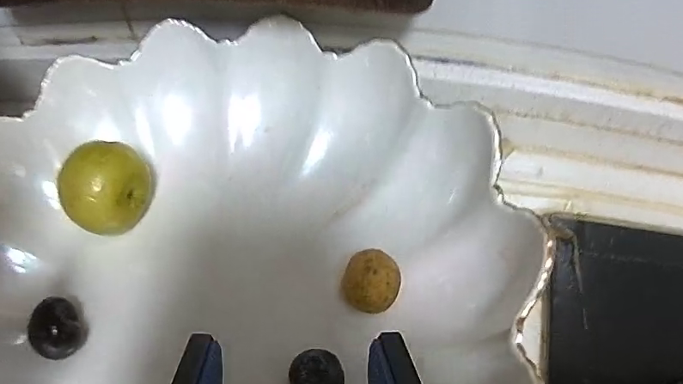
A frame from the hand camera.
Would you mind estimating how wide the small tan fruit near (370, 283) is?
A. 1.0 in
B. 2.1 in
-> A
